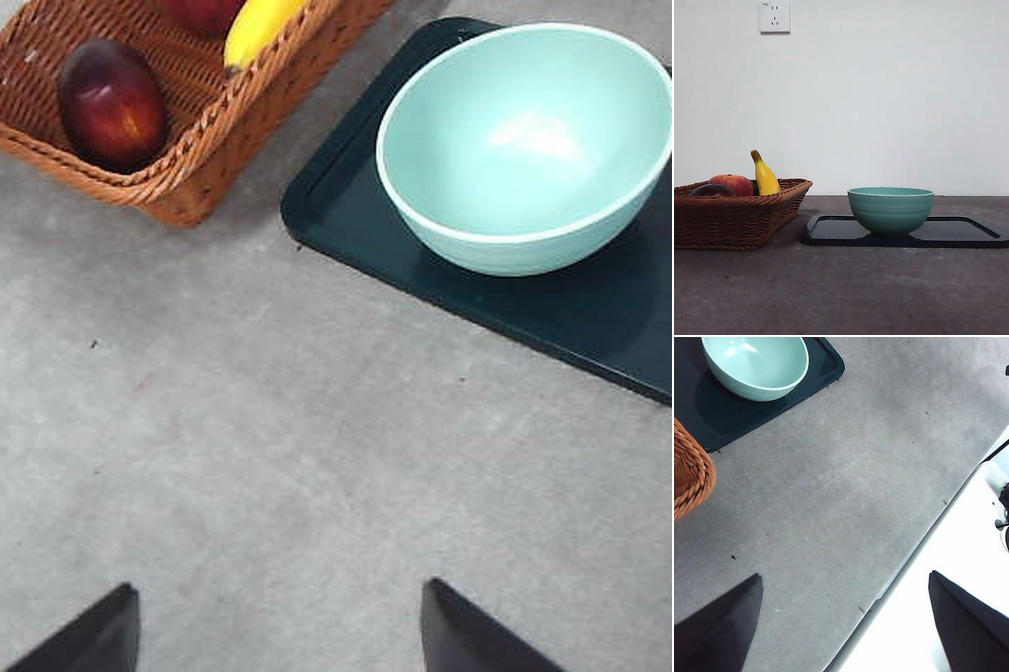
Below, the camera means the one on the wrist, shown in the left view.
How far must the fingertips go to be at the plum @ [111, 104]?
37.2 cm
